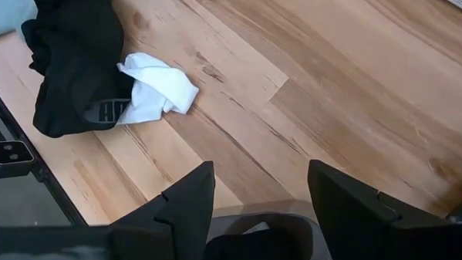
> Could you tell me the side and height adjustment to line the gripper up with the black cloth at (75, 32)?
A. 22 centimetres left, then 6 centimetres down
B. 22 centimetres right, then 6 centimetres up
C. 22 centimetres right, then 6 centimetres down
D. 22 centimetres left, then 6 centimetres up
D. 22 centimetres left, then 6 centimetres up
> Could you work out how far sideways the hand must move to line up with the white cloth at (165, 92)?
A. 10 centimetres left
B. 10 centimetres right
A. 10 centimetres left
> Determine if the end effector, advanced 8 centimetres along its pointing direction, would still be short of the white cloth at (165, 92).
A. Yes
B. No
A. Yes
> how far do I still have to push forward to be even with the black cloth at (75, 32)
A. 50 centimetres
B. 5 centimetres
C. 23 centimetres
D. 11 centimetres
C. 23 centimetres
